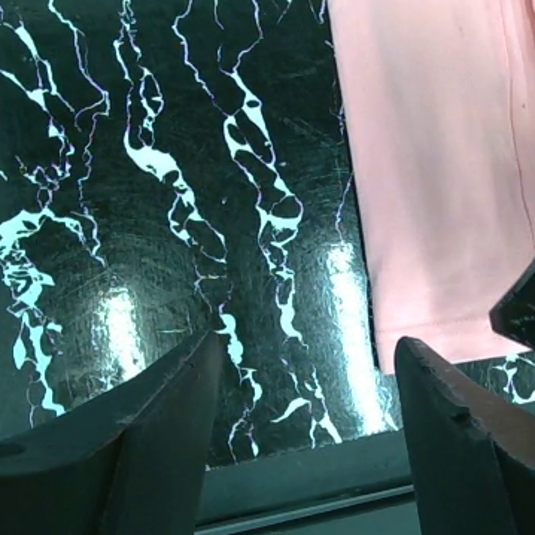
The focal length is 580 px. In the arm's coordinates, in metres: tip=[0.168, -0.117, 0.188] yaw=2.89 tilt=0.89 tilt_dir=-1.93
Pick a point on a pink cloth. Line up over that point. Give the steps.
Pink cloth: pixel (477, 54)
Going straight down, the gripper lands at: (267, 318)
Error right in the image: about 0.122 m
Error up in the image: about 0.157 m
Image right, in the arm's axes = (cos(yaw), sin(yaw)) = (cos(2.89), sin(2.89)) = (-0.969, 0.249)
Image up, in the arm's axes = (-sin(yaw), cos(yaw)) = (-0.249, -0.969)
Move = error right * image right + error up * image up = 0.122 * (-0.969, 0.249) + 0.157 * (-0.249, -0.969) = (-0.157, -0.122) m
Goal = tip + move = (0.168, -0.117) + (-0.157, -0.122) = (0.011, -0.239) m
Distance to move = sqrt((-0.157)^2 + (-0.122)^2) = 0.199 m
Lined up to begin with (within 0.02 m)? 0.199 >= 0.02, so no
